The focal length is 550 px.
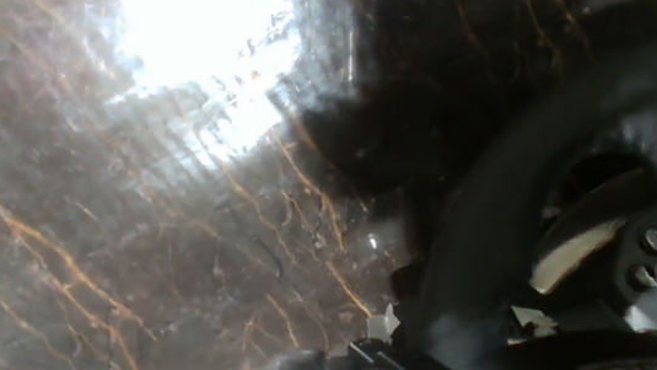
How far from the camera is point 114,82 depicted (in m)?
0.28

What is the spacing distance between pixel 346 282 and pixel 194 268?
0.09 metres

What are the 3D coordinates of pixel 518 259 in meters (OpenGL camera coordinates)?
(0.072, -0.028, -0.207)

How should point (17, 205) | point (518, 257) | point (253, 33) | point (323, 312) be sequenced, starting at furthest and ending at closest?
point (323, 312) > point (17, 205) > point (253, 33) > point (518, 257)

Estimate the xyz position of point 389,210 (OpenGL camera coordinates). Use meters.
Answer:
(0.036, -0.015, -0.320)

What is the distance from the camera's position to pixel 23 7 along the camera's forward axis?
0.886 feet

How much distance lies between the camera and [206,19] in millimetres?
277

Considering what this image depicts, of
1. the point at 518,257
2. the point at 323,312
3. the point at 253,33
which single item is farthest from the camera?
the point at 323,312

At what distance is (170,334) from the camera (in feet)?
1.10

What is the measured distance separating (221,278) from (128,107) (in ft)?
0.35

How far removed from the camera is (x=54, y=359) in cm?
33.5

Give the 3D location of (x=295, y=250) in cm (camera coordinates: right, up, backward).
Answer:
(-1.9, -3.8, -32.3)

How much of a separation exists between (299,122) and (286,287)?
0.10 meters

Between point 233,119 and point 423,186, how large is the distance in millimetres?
111

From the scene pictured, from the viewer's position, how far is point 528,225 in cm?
21.2

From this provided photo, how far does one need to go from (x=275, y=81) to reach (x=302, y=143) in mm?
35

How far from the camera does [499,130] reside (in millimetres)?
309

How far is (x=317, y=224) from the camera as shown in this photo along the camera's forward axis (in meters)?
0.32

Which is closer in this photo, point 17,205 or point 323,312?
point 17,205

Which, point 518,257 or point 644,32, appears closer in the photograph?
point 518,257

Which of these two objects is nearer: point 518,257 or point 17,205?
point 518,257

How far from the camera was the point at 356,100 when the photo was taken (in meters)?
0.30

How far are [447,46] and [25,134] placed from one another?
0.22 m
